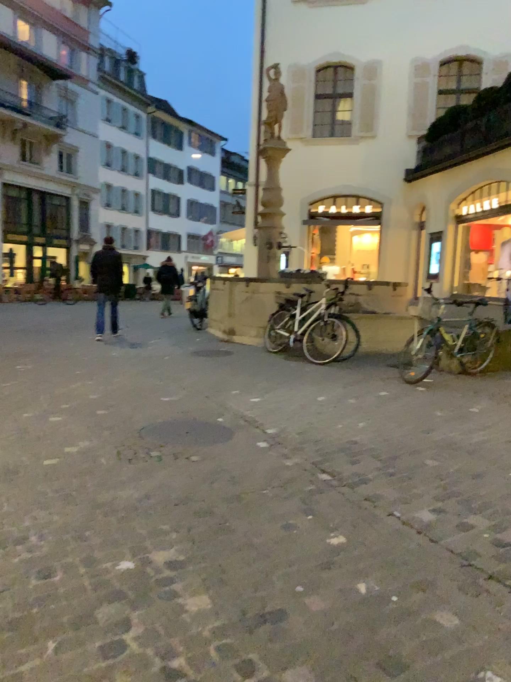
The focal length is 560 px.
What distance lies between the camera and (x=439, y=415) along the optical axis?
4980mm

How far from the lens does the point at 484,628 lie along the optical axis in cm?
211

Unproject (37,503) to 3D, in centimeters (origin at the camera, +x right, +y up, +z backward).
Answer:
(-115, -90, -299)

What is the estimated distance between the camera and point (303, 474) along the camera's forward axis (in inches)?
144

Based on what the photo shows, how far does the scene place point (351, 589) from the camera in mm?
2330

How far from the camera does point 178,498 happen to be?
124 inches

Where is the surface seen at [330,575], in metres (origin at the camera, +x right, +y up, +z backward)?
(0.33, -1.04, -2.43)

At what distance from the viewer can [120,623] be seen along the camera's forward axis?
2029 millimetres

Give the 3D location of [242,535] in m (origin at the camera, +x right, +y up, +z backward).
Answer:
(-0.06, -0.99, -2.76)

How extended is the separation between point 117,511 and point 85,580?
25.9 inches

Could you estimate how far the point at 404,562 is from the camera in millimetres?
2572

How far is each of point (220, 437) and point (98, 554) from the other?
1.94 meters

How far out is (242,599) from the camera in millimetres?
2207

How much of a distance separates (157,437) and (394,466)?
1.76m

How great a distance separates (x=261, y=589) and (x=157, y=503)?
3.17ft

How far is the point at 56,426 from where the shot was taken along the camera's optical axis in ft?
14.4

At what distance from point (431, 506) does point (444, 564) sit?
66 centimetres
